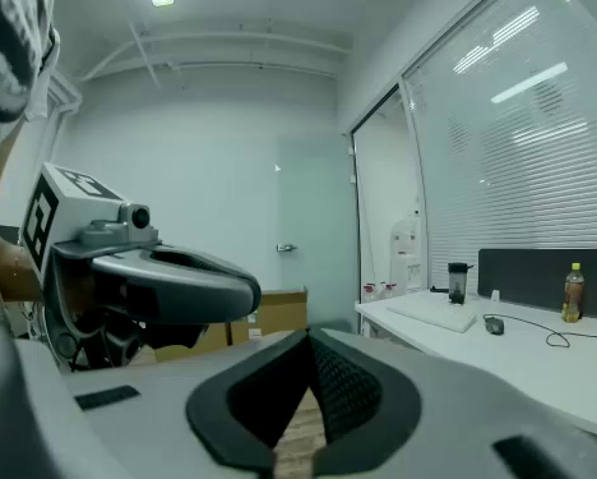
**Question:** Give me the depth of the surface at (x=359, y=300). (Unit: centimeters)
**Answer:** 218cm

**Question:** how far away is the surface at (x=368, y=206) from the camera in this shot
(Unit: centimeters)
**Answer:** 216cm

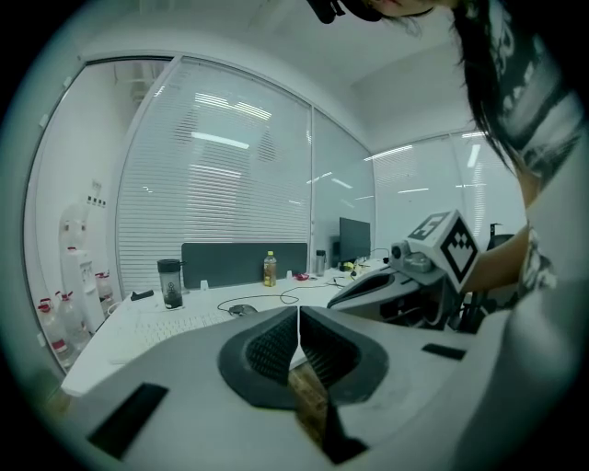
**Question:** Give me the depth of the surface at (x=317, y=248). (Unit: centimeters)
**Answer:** 116cm

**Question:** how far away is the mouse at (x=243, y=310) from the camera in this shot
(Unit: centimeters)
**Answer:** 47cm

